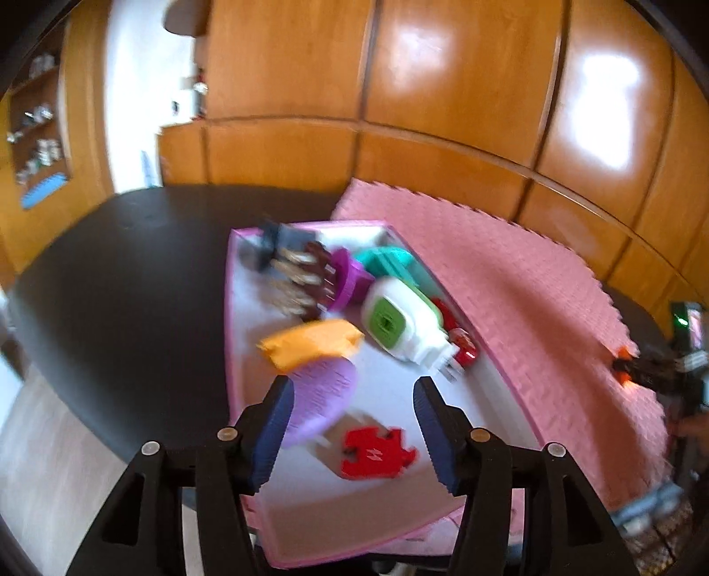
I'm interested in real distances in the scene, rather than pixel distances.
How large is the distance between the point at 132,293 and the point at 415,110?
57.3 centimetres

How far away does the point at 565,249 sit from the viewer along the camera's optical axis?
50.0 cm

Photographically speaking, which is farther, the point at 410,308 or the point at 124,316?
the point at 124,316

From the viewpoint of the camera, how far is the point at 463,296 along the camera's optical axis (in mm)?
297

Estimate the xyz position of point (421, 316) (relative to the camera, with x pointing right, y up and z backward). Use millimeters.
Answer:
(48, -5, -186)

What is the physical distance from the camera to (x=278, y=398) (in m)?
0.10

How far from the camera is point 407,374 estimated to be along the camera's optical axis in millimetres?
206

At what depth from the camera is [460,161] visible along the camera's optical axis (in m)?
0.47

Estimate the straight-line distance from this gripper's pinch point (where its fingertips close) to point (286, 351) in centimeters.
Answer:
6.7

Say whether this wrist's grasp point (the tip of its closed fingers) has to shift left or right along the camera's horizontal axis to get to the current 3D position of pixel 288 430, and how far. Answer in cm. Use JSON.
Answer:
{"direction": "left", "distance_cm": 3.6}

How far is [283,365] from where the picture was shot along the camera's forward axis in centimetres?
17.4

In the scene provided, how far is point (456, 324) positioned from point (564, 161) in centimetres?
53.4

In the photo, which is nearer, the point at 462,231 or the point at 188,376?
the point at 188,376

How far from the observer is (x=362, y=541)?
114mm

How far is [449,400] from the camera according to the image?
0.19 m

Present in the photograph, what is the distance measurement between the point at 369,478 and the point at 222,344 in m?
0.18

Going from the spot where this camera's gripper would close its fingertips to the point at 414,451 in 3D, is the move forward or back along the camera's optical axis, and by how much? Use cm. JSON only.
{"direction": "forward", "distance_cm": 2.0}

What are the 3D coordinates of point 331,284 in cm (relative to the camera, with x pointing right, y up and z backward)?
(-1.6, 1.8, -20.1)

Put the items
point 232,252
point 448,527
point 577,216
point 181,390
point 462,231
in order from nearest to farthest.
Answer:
point 448,527 → point 181,390 → point 232,252 → point 462,231 → point 577,216

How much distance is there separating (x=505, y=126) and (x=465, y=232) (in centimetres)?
26.4

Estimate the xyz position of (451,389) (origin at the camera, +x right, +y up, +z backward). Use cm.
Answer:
(7.8, -6.4, -20.1)

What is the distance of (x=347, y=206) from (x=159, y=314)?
321 millimetres

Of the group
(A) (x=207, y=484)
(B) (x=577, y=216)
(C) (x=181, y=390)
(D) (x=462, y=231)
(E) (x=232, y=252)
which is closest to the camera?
(A) (x=207, y=484)

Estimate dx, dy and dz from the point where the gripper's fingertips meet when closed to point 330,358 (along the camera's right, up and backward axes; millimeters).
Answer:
(-14, 2, -46)

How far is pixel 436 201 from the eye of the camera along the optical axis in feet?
1.68

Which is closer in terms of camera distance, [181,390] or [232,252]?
[181,390]

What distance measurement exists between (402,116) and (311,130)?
192mm
